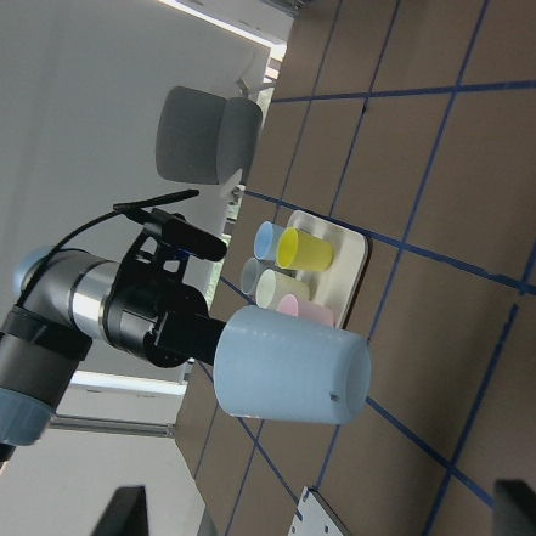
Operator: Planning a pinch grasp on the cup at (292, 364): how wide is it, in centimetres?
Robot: 7.0 centimetres
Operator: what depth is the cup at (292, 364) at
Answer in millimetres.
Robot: 357 millimetres
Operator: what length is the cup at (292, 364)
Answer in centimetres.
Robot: 10.3 centimetres
